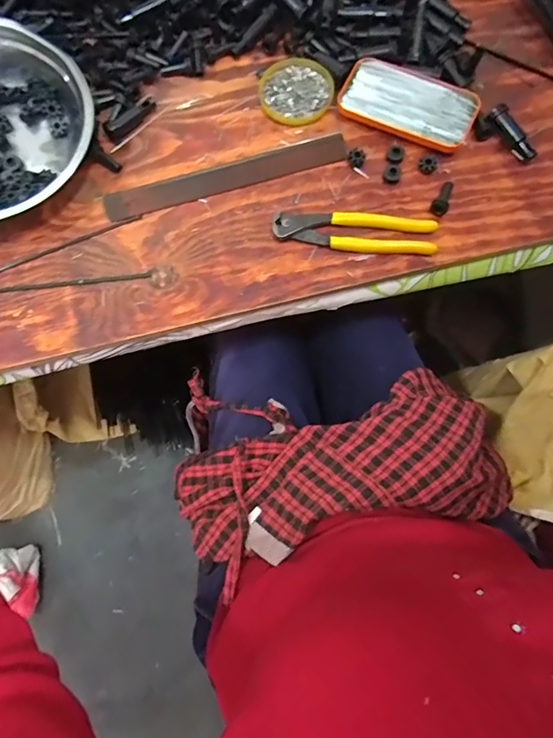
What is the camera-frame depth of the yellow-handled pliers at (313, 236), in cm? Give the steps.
Edges: (272, 234), (435, 244)
Physical span across the view ~ 16.9 cm
Span in the image = sqrt((435 - 272)**2 + (244 - 234)**2) = 163 px
Focal length ~ 460 px
Distance = focal length * physical span / span in the image = 460 * 16.9 / 163 = 47.7 cm
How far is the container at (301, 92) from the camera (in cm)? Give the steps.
Edges: (258, 91), (334, 91)
Physical span across the view ~ 8.7 cm
Span in the image = 334 - 258 = 76 px
Distance = focal length * physical span / span in the image = 460 * 8.7 / 76 = 52.7 cm
